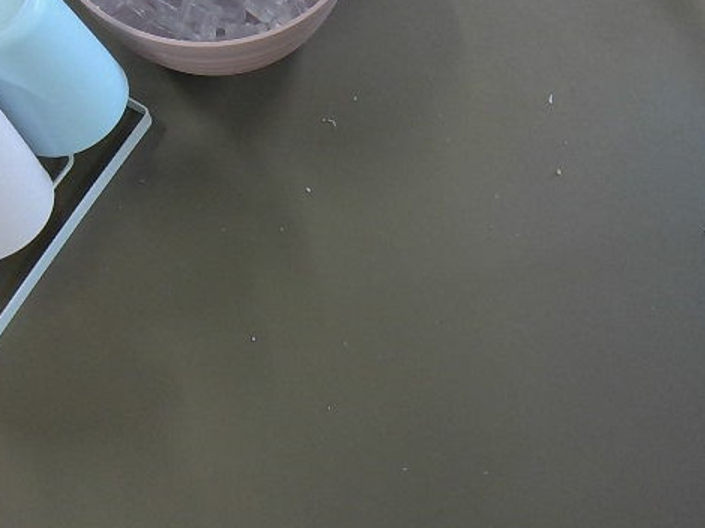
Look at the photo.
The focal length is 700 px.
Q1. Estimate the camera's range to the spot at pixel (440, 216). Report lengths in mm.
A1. 488 mm

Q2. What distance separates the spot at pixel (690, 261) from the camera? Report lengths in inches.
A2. 19.5 in

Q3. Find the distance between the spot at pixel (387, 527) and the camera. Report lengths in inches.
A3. 16.9 in

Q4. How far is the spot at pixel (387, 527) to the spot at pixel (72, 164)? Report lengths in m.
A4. 0.313 m

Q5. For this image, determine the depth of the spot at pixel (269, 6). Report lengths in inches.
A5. 19.2 in

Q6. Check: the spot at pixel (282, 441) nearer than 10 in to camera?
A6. no

